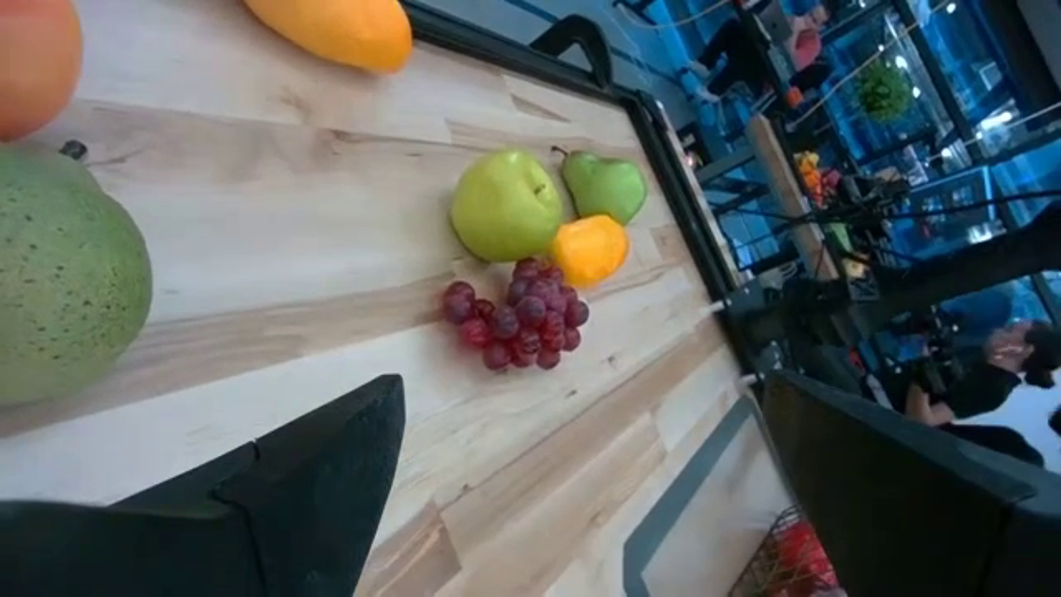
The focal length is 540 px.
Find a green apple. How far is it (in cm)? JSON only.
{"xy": [506, 213], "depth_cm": 35.6}
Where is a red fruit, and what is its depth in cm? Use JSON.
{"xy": [476, 337], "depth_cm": 32.8}
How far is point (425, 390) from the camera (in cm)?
30.7
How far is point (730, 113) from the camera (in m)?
3.59
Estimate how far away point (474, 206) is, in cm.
35.9
